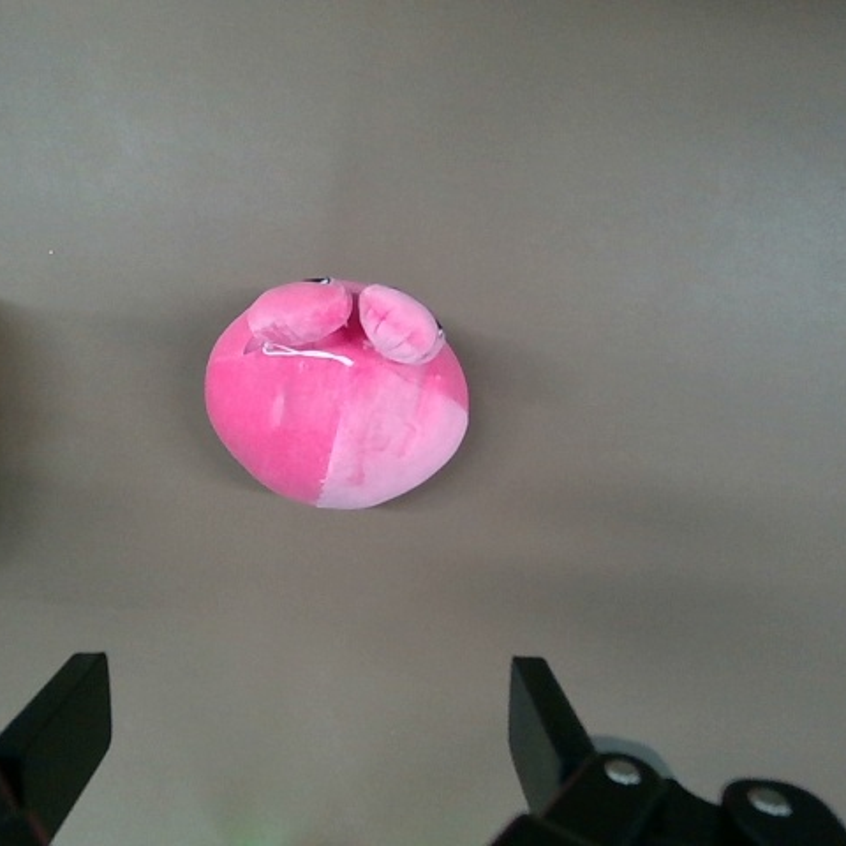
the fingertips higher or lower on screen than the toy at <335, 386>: Lower.
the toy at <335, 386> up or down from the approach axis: Up.
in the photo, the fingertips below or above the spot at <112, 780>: Above.
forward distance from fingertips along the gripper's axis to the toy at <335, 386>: 11in.
